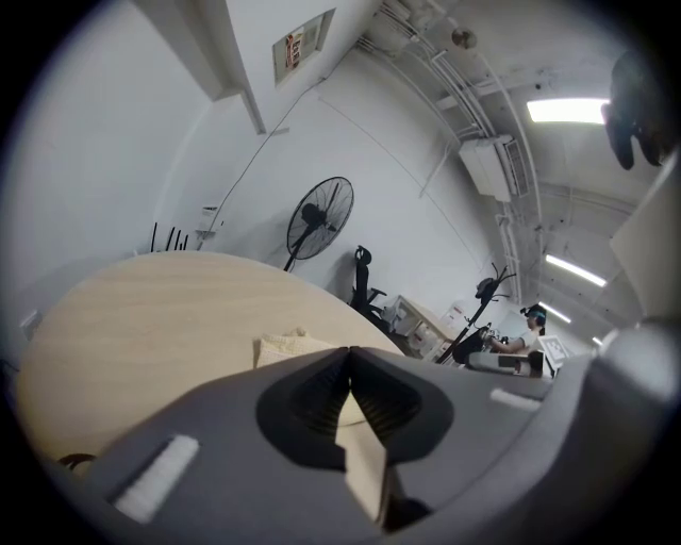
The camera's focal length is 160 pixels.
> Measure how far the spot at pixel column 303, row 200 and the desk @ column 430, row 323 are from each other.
My estimate is 1.90 m.
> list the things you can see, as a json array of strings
["wooden table", "pale yellow cloth", "black fan", "office chair", "coat rack", "person", "ceiling lights", "air conditioner", "pipes", "gripper jaws"]
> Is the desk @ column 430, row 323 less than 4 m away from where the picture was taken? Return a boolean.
True
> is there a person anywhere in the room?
yes, there's someone over on the right side.
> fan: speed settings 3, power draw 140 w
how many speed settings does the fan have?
the fan has 3 speed settings.
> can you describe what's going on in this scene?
a gripper with black jaws is in front of a light wood table with a pale yellowish cloth on it. behind it is a white-walled room with a big black fan, an office chair, and a coat rack. someone is off to the right, and there are pipes and bright lights along the ceiling.
